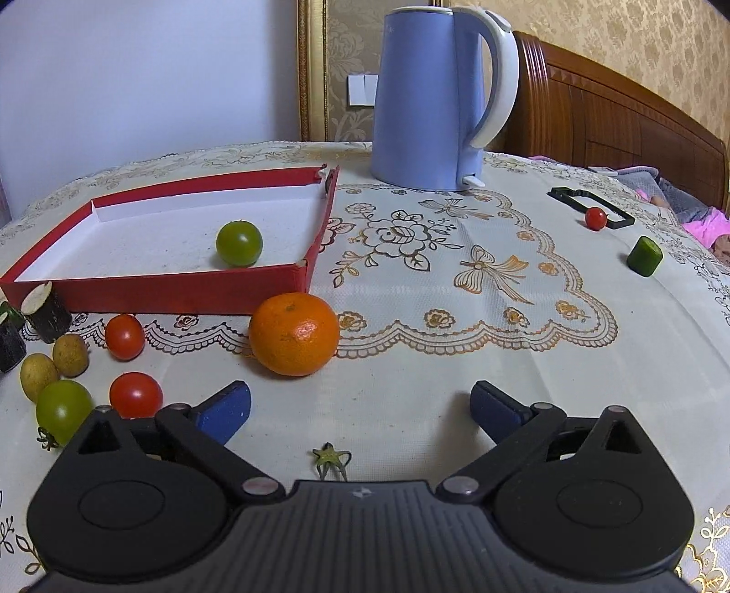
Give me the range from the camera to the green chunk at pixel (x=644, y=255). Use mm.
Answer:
About 240 millimetres
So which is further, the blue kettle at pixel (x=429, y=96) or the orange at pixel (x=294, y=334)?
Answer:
The blue kettle
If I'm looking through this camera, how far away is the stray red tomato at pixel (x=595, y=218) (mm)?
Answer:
About 311 millimetres
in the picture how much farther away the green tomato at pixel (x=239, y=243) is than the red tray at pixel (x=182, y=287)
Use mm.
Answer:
About 41 millimetres
